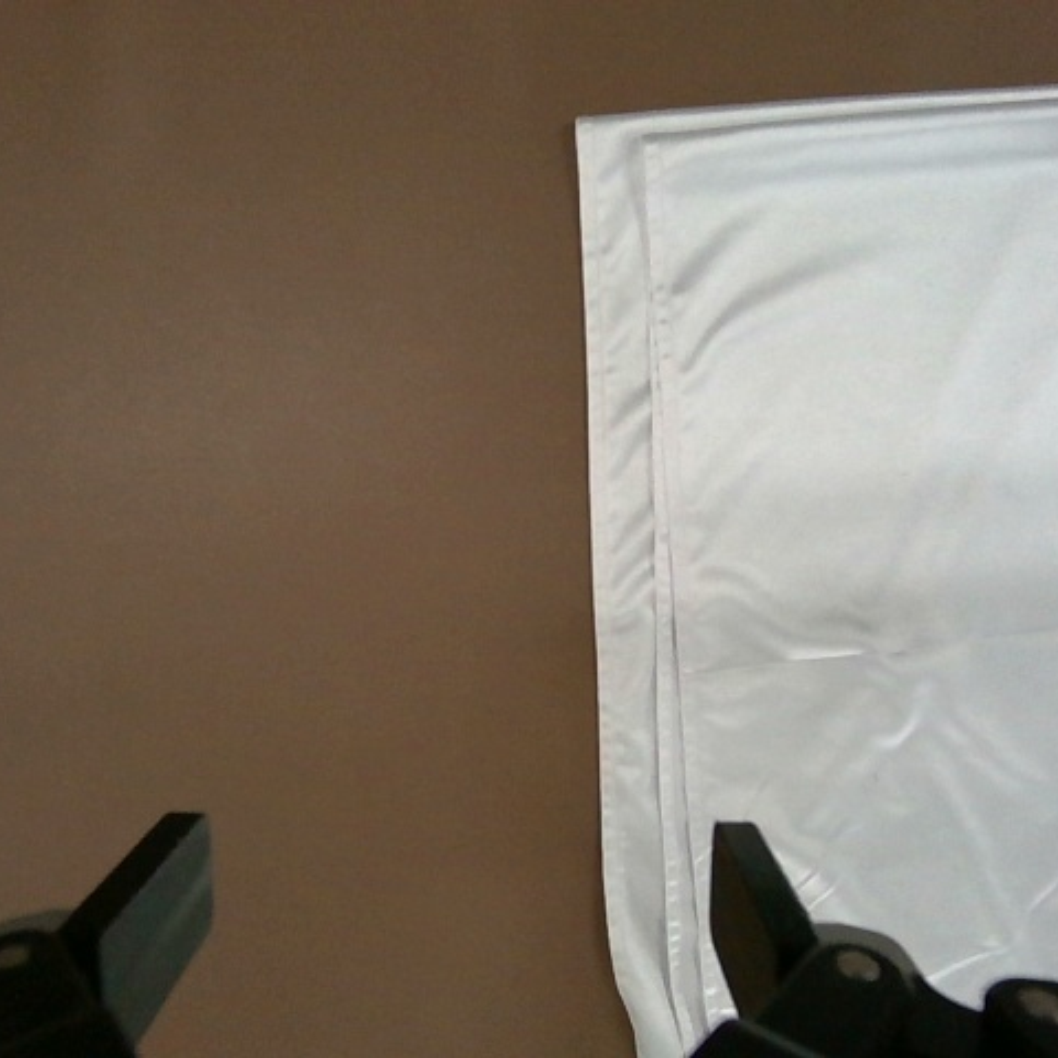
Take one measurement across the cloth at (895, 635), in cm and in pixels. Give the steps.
Actual size ≈ 57.4 cm
Opposite edges: (895, 98), (895, 937)
Size in pixels = 937 − 98 = 839 px
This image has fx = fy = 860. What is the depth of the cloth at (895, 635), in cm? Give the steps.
Depth = focal length × actual size ÷ size in pixels = 860 × 57.4 ÷ 839 = 58.8 cm
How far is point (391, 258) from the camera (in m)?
0.560
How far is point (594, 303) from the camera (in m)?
0.561
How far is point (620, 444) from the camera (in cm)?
57.1
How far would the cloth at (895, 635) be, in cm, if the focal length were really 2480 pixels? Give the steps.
Depth = focal length × actual size ÷ size in pixels = 2480 × 57.4 ÷ 839 = 169.7 cm
